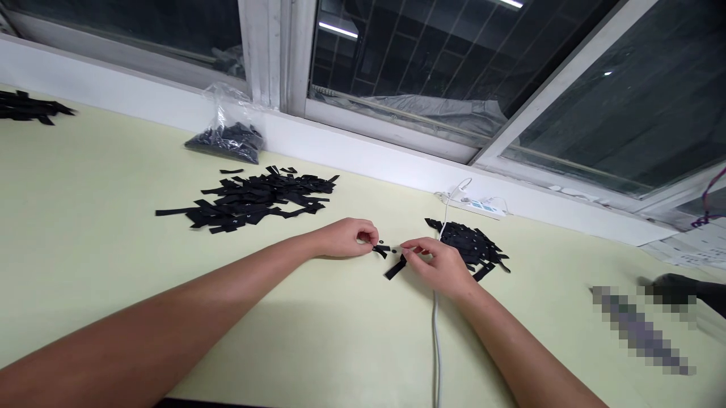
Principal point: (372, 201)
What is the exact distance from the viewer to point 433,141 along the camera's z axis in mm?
643

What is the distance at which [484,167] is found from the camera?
65.4cm

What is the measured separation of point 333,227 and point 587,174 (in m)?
0.962

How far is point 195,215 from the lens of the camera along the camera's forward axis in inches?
12.06

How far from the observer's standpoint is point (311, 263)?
28.5cm

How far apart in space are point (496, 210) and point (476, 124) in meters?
0.484

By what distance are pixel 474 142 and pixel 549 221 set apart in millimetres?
527

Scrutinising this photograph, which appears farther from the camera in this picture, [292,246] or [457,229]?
[457,229]

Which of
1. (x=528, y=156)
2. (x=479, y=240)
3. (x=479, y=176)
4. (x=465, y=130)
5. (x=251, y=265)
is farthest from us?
(x=528, y=156)

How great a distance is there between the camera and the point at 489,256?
0.430 m

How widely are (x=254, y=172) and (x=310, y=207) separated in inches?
8.30

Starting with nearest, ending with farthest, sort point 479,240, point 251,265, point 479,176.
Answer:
point 251,265
point 479,240
point 479,176

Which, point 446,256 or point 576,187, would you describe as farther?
point 576,187

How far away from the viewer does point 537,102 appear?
1.599 feet

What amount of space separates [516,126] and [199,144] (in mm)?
882

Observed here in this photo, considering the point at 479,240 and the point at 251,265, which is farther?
the point at 479,240

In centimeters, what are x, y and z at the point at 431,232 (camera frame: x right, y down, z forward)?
(14.4, 10.1, 44.7)

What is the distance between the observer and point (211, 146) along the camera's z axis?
463 mm

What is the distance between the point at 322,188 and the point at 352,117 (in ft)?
1.209

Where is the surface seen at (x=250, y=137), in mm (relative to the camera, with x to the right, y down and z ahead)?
(-342, -238, 505)

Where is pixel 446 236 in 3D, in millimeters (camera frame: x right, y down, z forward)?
(176, 110, 440)

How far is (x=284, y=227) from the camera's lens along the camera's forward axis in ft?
1.107

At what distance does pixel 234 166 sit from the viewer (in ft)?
1.510
